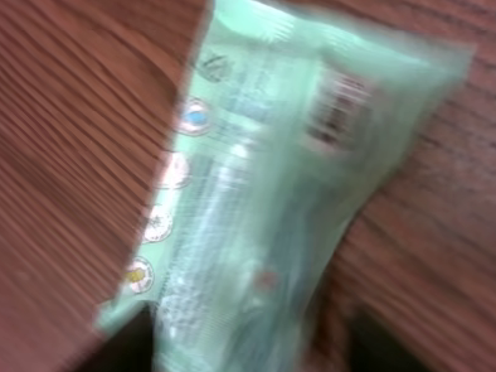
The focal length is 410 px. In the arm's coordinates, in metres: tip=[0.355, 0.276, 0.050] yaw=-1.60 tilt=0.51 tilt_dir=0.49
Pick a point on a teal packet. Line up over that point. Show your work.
Teal packet: at (316, 86)
Going straight down, the gripper lands at: (284, 280)
Error right in the image ~ 0.011 m
Error up in the image ~ 0.063 m
Image right, in the arm's axes = (cos(yaw), sin(yaw)) = (cos(-1.60), sin(-1.60)) = (-0.029, -1.000)
Image up, in the arm's axes = (-sin(yaw), cos(yaw)) = (1.000, -0.029)
Move = error right * image right + error up * image up = 0.011 * (-0.029, -1.000) + 0.063 * (1.000, -0.029) = (0.063, -0.013) m
New position = tip + move = (0.355, 0.276) + (0.063, -0.013) = (0.418, 0.263) m
Length of the move = sqrt(0.063**2 + (-0.013)**2) = 0.064 m
Already lined up (within 0.02 m)? 0.064 >= 0.02, so no
